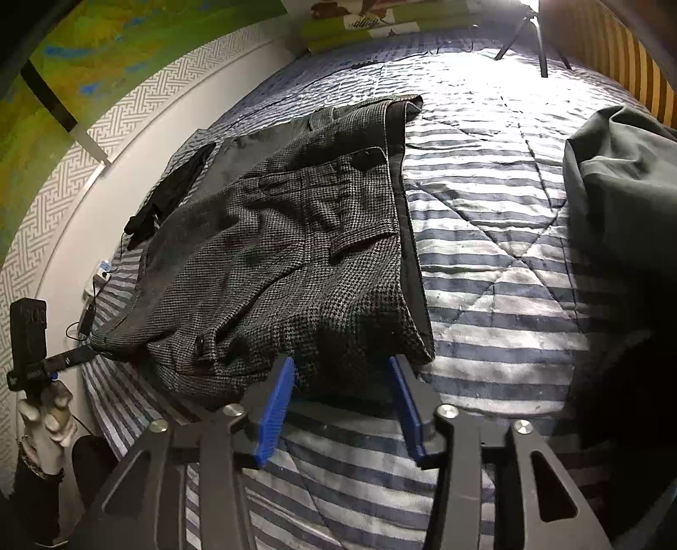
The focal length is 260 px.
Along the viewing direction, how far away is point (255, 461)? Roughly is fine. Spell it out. six centimetres
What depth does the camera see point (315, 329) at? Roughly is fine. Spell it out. fourteen centimetres
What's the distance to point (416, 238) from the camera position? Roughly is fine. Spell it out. eighteen centimetres
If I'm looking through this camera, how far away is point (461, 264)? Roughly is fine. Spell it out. sixteen centimetres
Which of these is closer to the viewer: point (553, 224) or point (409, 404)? point (409, 404)
